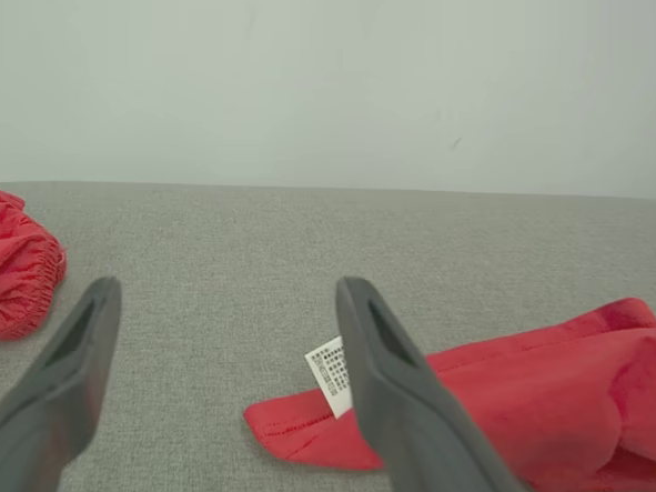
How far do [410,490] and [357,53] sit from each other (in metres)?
0.593

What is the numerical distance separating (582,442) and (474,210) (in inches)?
11.32

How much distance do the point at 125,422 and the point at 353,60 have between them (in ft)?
1.604

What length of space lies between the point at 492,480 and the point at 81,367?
0.191ft

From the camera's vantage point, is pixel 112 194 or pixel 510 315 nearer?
pixel 510 315

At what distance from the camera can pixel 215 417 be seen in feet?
0.820

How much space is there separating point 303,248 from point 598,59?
481 millimetres

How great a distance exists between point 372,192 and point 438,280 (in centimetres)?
15.1

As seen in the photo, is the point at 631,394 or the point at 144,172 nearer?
the point at 631,394

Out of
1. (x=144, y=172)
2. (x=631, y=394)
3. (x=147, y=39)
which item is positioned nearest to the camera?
(x=631, y=394)

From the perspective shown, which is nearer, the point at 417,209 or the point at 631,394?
the point at 631,394

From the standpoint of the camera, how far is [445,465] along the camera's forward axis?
71 millimetres

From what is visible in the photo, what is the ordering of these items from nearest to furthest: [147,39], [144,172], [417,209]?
[417,209] → [147,39] → [144,172]

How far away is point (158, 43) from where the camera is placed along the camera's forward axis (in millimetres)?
559

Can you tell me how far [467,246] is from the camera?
42.6 cm

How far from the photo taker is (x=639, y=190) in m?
0.776

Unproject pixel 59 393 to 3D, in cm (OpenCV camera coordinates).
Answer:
(-3.9, 2.1, 7.1)

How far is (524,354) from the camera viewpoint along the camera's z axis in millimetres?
261

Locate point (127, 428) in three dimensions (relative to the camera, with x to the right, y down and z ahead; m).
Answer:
(-0.094, 0.086, 0.236)

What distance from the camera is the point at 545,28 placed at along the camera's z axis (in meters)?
0.650

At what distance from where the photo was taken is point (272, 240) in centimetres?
39.3

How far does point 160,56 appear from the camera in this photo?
565mm

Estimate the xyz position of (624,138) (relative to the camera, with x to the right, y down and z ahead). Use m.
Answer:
(0.355, -0.130, 0.736)
